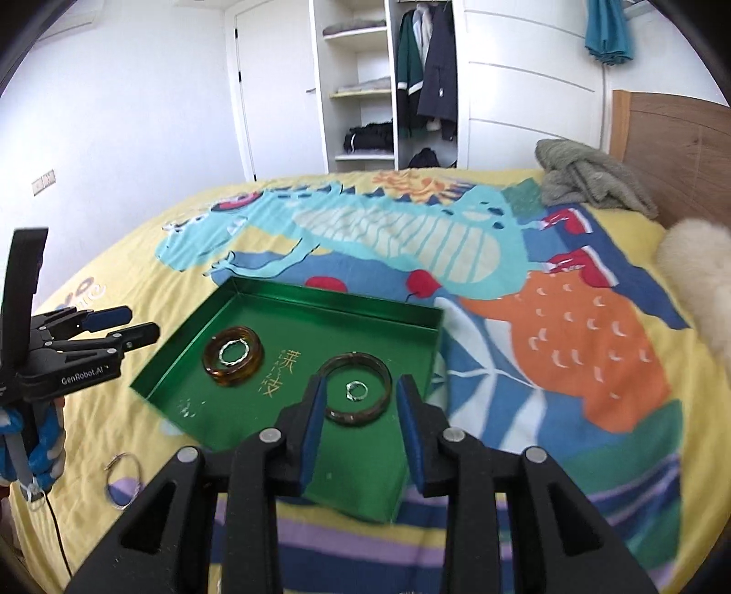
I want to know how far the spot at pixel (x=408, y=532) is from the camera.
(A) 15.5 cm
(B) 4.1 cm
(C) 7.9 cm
A
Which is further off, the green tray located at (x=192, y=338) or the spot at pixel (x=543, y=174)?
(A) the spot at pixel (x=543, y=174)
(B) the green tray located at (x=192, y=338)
A
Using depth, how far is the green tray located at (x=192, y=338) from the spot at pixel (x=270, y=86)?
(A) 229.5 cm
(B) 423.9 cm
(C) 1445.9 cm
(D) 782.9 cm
A
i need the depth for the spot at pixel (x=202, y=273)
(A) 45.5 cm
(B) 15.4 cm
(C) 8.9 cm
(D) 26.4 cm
A
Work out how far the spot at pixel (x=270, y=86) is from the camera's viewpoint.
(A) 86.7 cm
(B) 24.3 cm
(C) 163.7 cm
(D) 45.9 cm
C
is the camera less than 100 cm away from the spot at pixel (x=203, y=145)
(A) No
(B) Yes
A
